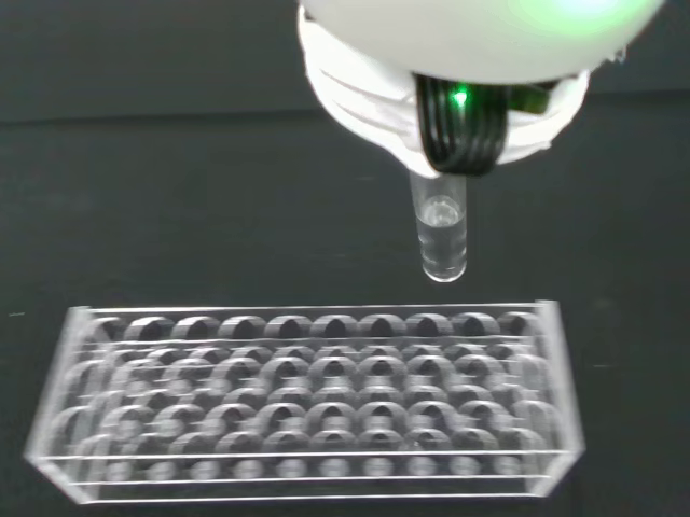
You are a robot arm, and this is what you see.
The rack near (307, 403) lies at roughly 44.3 cm from the camera.
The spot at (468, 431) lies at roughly 43.2 cm from the camera.
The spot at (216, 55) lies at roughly 66.3 cm from the camera.
